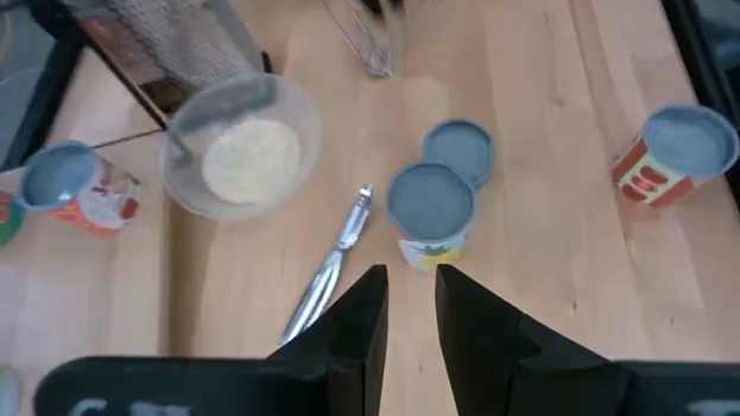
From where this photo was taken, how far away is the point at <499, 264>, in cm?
32.9 centimetres.
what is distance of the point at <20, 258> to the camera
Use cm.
34.9 centimetres.
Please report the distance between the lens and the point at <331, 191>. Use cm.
38.2 centimetres.
